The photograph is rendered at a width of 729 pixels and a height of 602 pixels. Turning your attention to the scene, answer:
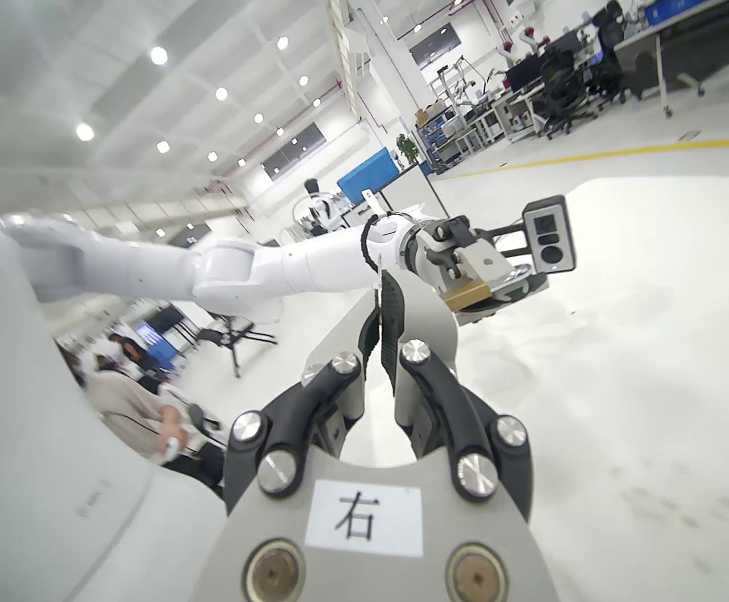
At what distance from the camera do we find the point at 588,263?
0.37 metres

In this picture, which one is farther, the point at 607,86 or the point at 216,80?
the point at 216,80

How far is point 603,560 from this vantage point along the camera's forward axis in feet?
0.48

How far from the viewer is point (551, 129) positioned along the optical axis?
167.35 inches

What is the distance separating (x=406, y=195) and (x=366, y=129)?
16.469 ft

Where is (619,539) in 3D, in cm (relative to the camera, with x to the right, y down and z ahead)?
(15.6, 16.3, 15.1)

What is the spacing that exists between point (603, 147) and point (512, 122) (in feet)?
9.91

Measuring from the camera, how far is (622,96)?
3.39 m

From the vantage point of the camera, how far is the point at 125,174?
444.6 cm

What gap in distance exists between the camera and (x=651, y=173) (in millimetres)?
1751

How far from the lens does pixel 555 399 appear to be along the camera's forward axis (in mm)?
256

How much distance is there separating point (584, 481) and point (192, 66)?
18.171 feet

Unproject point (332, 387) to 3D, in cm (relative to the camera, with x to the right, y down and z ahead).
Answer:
(-1.2, 3.1, 8.0)

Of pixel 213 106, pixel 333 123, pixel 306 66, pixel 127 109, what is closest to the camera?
pixel 127 109

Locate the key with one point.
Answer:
(380, 277)

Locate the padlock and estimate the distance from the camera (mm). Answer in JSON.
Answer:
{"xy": [468, 293], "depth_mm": 157}

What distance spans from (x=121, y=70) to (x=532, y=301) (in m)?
4.96

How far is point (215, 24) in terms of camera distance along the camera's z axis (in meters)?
3.31

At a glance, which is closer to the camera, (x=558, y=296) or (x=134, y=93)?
(x=558, y=296)
